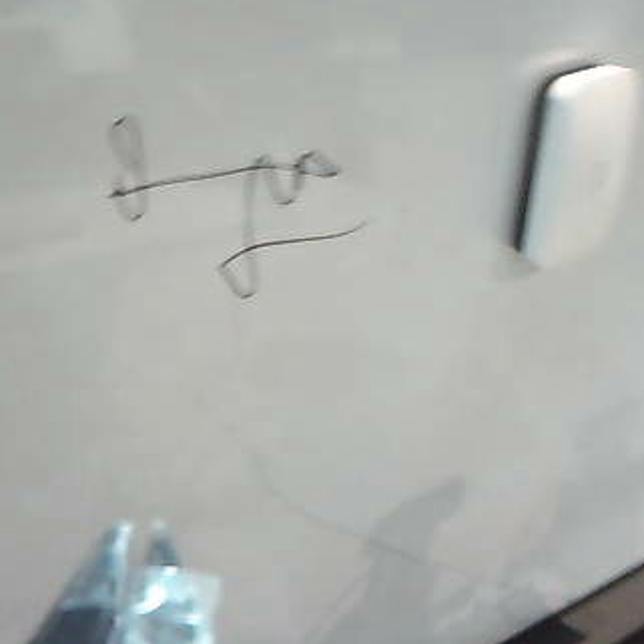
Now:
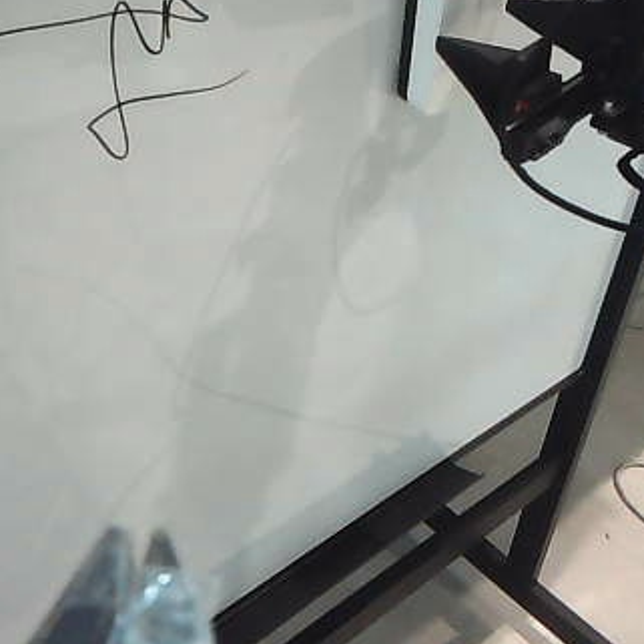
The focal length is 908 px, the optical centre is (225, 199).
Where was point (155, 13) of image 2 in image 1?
[289, 168]
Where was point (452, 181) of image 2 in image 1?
[566, 331]
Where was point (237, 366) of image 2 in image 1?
[340, 498]
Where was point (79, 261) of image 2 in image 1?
[200, 388]
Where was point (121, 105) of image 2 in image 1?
[250, 249]
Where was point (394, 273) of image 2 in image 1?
[502, 419]
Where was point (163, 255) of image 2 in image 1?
[277, 387]
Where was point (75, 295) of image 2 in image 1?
[193, 419]
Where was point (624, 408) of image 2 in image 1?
out of view
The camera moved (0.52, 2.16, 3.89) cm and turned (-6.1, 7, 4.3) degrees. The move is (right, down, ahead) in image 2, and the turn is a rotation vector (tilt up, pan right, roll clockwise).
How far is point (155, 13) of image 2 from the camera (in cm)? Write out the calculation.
Same point in image 1: (289, 168)
Lens distortion: small
Corrected for the turn = (289, 168) rotated by (6.1, -7, -4.3) degrees = (172, 70)
Shift in y = 70 - 13 = 57 px
Pixels from centre = 70 - 199 = -129 px
Depth = (focal length × move down - pixels from centre × move ahead) / shift = (908 × 2.16 - (-129) × 3.89) / 57 = (1961.28 - (-501.81)) / 57 = 2463.09 / 57 = 43.2 cm
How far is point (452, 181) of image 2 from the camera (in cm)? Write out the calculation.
Same point in image 1: (566, 331)
Lens distortion: small
Corrected for the turn = (566, 331) rotated by (6.1, -7, -4.3) degrees = (447, 210)
Shift in y = 210 - 181 = 29 px
Pixels from centre = 210 - 199 = 11 px
Depth = (focal length × move down - pixels from centre × move ahead) / shift = (908 × 2.16 - 11 × 3.89) / 29 = (1961.28 - 42.79) / 29 = 1918.49 / 29 = 66.2 cm
